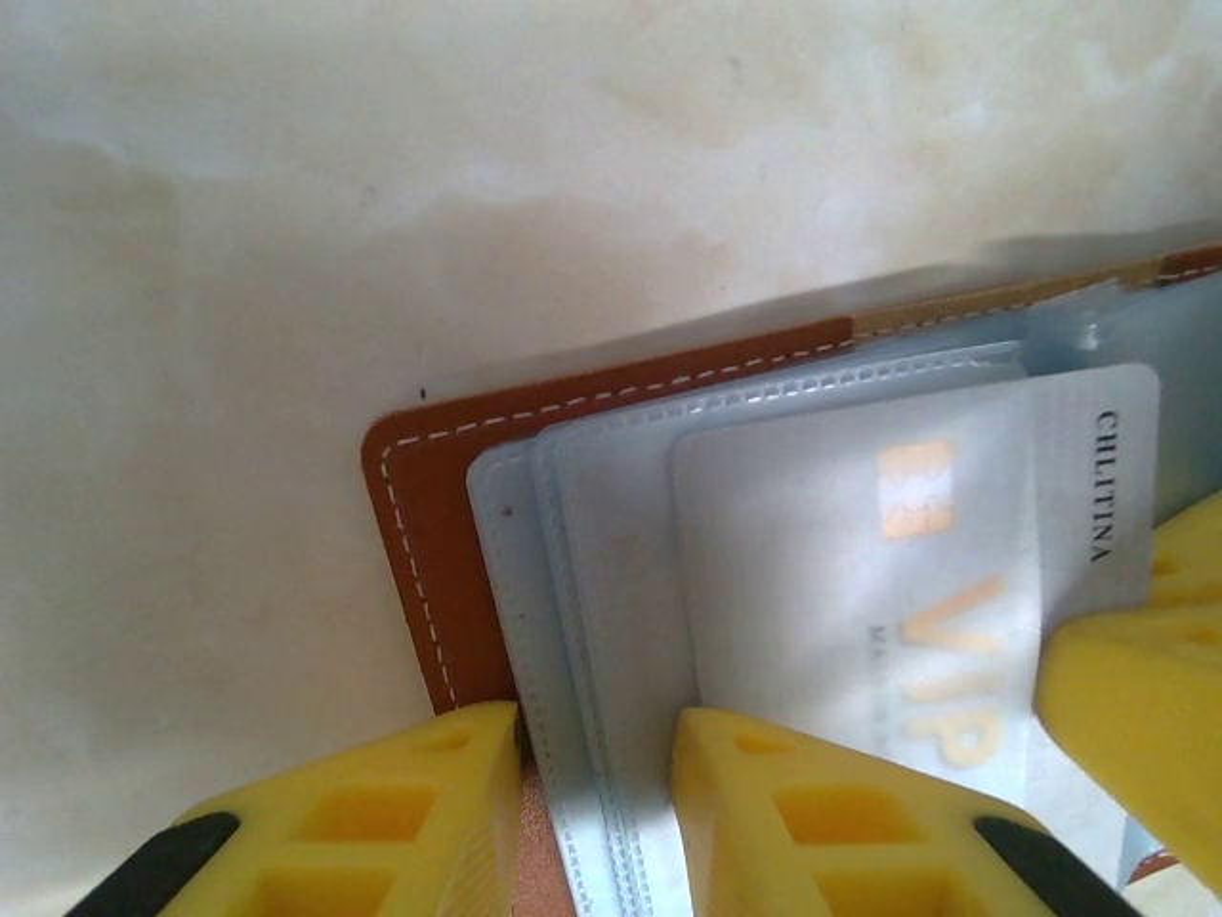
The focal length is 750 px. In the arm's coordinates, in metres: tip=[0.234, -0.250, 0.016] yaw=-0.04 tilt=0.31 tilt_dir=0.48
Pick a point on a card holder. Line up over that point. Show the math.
Card holder: pixel (428, 514)
Where the gripper would land: (604, 739)
Offset right in the image: about -0.019 m
Offset up in the image: about 0.030 m
Image right, in the arm's axes = (cos(yaw), sin(yaw)) = (cos(-0.04), sin(-0.04)) = (0.999, -0.040)
Image up, in the arm's axes = (-sin(yaw), cos(yaw)) = (0.040, 0.999)
Move = offset right * image right + offset up * image up = -0.019 * (0.999, -0.040) + 0.030 * (0.040, 0.999) = (-0.018, 0.031) m
Target = tip + move = (0.234, -0.250) + (-0.018, 0.031) = (0.216, -0.219) m
Distance to move = sqrt((-0.018)^2 + 0.031^2) = 0.036 m
Lined up to begin with (within 0.02 m)? 0.036 >= 0.02, so no
